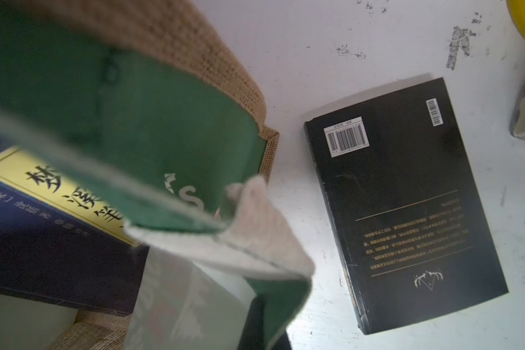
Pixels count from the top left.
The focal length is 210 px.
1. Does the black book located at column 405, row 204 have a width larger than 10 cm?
Yes.
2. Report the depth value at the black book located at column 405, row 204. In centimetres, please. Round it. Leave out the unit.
21
